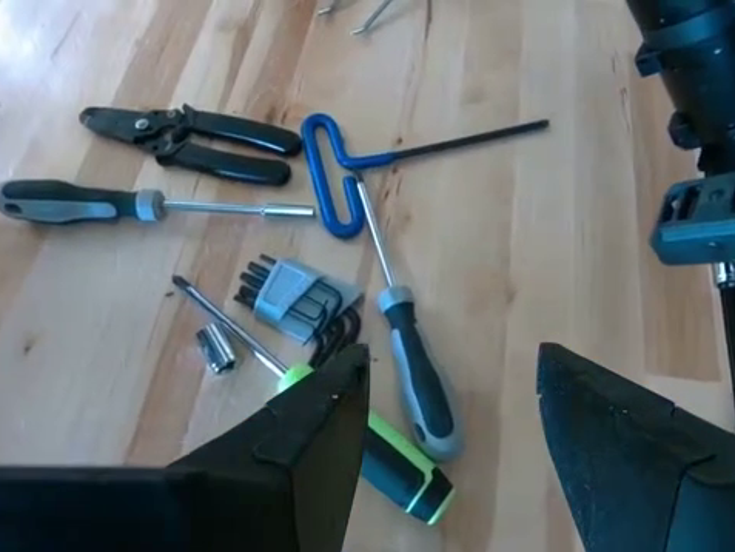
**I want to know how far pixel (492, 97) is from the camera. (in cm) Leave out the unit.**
38.0

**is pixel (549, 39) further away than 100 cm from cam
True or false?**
false

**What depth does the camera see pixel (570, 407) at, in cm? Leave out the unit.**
8.5

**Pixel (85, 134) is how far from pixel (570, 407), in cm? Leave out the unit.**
40.5

